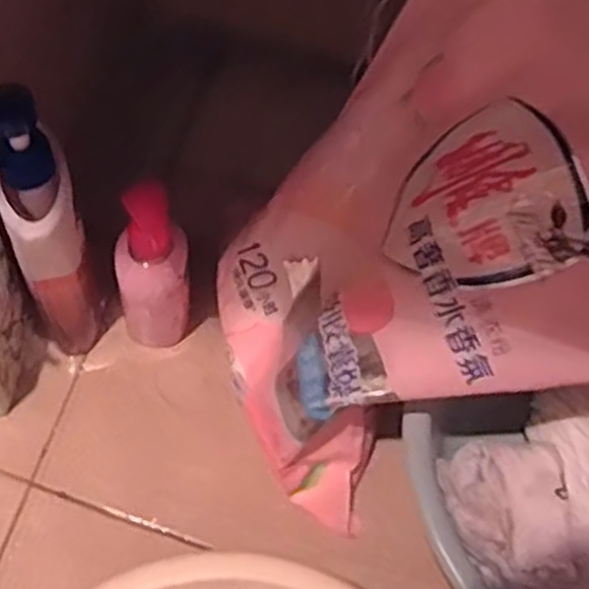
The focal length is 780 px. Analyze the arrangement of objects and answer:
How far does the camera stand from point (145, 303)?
57.0 centimetres

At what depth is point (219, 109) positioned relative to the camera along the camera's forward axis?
80.7 centimetres

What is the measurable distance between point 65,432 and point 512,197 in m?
0.372

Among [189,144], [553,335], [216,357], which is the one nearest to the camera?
[553,335]

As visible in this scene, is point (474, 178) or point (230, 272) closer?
point (474, 178)

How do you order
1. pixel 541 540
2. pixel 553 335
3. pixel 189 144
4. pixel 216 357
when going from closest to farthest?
1. pixel 553 335
2. pixel 541 540
3. pixel 216 357
4. pixel 189 144

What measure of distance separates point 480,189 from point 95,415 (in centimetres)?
34.0

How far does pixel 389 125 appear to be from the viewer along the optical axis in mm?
553

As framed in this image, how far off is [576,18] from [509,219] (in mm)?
115

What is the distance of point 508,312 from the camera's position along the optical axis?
47.6 centimetres

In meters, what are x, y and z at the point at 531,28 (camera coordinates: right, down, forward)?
(0.133, -0.155, 0.479)

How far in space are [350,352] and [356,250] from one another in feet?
0.258

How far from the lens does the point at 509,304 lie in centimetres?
47.6

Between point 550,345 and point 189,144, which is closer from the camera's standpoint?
point 550,345

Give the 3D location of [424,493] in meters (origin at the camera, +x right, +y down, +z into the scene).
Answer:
(0.077, 0.123, 0.516)

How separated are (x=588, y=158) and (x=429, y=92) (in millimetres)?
118

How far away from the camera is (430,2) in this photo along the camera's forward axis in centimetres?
51.5

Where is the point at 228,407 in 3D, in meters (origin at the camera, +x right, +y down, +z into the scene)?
(-0.056, 0.091, 0.638)

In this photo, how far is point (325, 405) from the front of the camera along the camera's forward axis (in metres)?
0.509

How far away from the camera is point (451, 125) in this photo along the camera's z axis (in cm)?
52.7

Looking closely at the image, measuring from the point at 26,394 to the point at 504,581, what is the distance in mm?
376

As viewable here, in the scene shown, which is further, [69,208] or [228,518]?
[228,518]

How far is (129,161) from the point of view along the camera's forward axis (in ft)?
2.659
